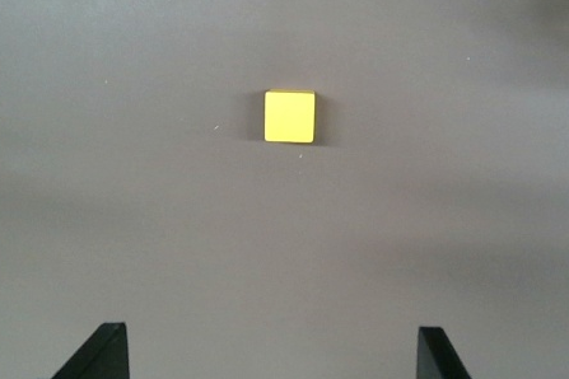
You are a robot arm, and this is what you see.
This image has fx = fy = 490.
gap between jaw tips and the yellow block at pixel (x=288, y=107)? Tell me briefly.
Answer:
About 35.0 centimeters from the yellow block at pixel (x=288, y=107).
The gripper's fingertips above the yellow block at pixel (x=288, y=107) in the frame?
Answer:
No.
